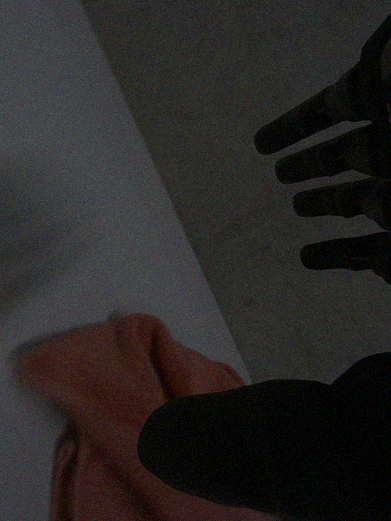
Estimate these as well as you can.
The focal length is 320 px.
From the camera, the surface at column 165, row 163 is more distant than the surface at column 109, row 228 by 280 mm.
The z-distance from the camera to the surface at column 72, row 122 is 374 mm.
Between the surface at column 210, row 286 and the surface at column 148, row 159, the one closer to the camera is the surface at column 148, row 159.
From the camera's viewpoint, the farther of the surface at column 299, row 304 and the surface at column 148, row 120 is the surface at column 299, row 304.
